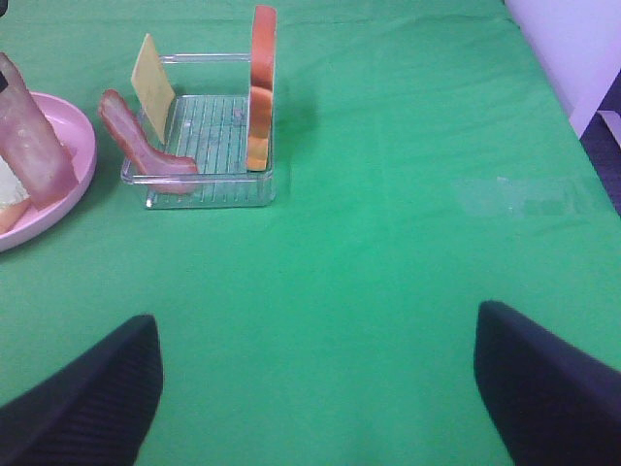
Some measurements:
Q: what is distance of the surface at 264,349 to the camera
A: 14.4 in
Q: How far from the camera would you say the surface at 189,196 is?
A: 17.7 in
Q: Which lies at the greater depth: the surface at 59,128 or the surface at 446,48?
A: The surface at 446,48
